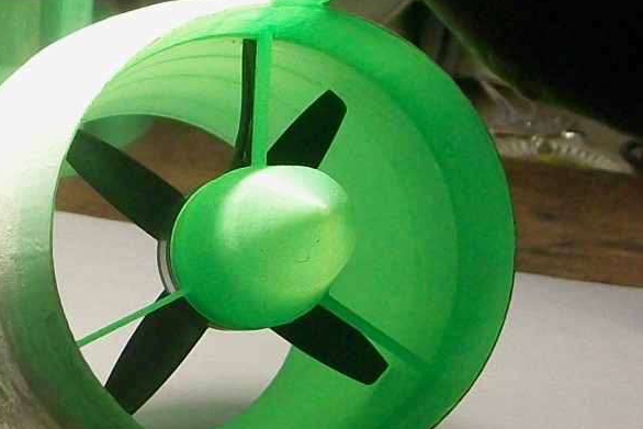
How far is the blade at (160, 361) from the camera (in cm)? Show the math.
Opposite edges: (190, 305), (114, 399)
Real size ≈ 2.4 cm
Apparent size = sqrt((190 - 114)^2 + (399 - 305)^2) = 121 px
Focal length ≈ 810 px
Distance from the camera = focal length * real size / apparent size = 810 * 2.4 / 121 = 16.1 cm
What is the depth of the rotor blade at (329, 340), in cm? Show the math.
Opposite edges: (295, 319), (380, 377)
Real size ≈ 2.3 cm
Apparent size = sqrt((380 - 295)^2 + (377 - 319)^2) = 103 px
Distance from the camera = focal length * real size / apparent size = 810 * 2.3 / 103 = 18.1 cm
